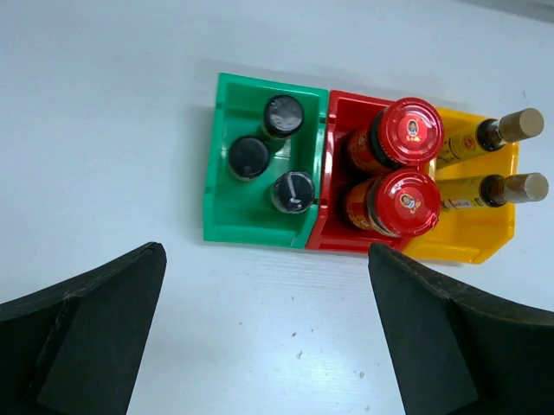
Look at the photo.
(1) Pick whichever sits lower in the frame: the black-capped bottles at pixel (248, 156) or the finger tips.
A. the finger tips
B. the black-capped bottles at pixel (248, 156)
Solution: A. the finger tips
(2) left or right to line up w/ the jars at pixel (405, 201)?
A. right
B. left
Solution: A. right
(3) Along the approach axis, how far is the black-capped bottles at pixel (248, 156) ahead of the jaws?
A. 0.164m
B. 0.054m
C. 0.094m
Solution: A. 0.164m
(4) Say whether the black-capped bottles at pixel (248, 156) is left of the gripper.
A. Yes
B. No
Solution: A. Yes
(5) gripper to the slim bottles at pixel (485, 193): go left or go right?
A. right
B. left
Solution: A. right
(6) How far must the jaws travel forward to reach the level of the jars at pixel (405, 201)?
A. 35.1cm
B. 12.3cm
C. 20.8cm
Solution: B. 12.3cm
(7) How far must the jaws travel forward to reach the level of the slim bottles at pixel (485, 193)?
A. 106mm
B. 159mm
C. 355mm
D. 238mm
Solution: B. 159mm
